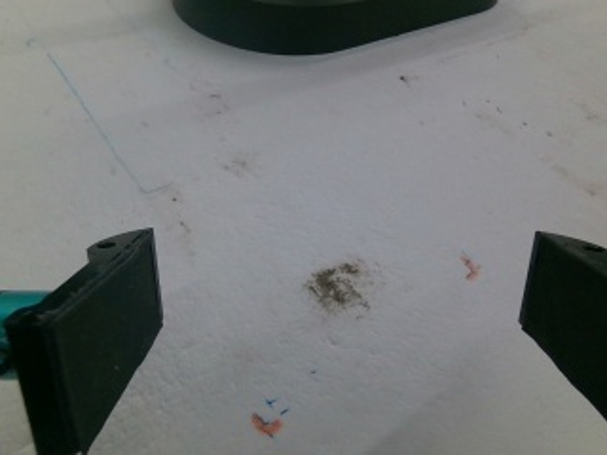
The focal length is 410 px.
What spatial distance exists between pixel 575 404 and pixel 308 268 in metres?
0.10

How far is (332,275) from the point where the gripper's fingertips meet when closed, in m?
0.04

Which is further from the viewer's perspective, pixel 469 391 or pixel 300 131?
pixel 300 131

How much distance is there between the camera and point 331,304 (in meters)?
0.15

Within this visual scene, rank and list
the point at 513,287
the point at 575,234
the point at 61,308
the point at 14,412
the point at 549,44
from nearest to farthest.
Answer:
the point at 61,308, the point at 14,412, the point at 513,287, the point at 575,234, the point at 549,44

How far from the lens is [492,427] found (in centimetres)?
12.9

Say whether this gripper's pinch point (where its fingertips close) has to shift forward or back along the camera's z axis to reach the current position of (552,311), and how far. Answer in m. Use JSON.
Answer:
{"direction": "back", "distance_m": 0.023}

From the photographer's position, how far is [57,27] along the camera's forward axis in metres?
0.25

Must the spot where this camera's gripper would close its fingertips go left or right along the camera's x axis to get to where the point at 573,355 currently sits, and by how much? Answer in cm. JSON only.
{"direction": "right", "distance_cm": 4.7}

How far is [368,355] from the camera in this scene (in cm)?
13.9

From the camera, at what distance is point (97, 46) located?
240mm

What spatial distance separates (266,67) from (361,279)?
15.2 cm

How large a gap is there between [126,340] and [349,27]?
0.786 ft

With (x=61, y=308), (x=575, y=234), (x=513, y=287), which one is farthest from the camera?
(x=575, y=234)

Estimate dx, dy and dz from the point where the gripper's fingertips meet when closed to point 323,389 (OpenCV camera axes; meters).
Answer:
(-0.002, 0.044, 0.017)

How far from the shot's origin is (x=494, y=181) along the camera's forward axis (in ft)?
0.67

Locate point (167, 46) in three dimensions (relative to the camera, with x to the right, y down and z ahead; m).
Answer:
(-0.082, -0.110, 0.248)

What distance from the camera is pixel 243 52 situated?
0.25 meters

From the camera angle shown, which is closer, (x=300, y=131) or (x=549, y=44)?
(x=300, y=131)

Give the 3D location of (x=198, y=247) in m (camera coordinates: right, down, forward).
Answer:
(-0.041, 0.008, 0.159)

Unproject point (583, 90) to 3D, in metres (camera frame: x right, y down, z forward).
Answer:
(0.186, -0.092, 0.274)

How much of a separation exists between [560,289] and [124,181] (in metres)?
0.16

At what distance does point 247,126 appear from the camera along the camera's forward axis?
0.21 metres

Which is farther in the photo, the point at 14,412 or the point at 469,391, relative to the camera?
the point at 469,391

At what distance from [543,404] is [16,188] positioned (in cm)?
21.3

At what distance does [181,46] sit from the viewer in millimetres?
250

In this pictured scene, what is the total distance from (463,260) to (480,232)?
20 millimetres
